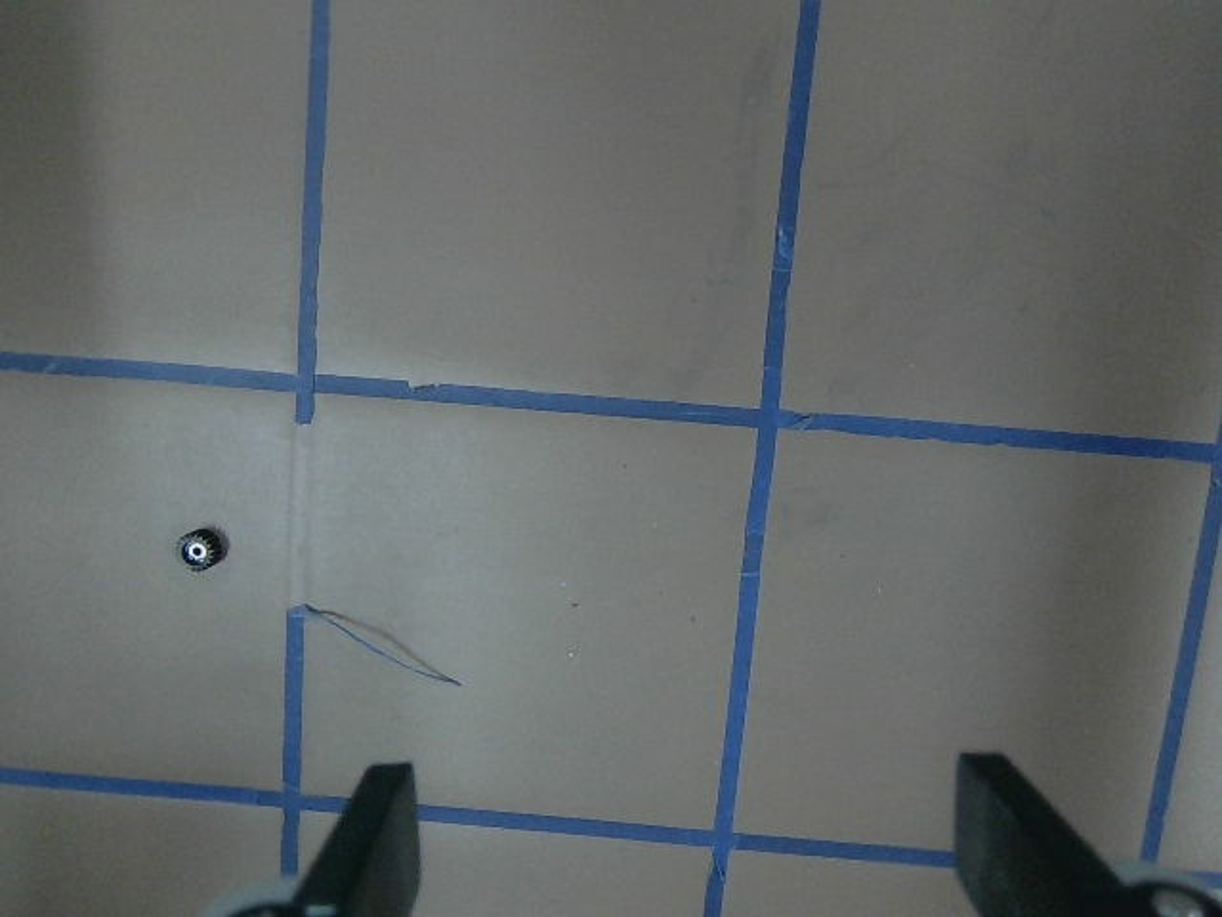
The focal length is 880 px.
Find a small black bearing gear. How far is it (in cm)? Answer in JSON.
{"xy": [201, 549], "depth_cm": 47.7}
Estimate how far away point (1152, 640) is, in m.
0.48
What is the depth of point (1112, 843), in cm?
49.5
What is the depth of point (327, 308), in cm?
46.3
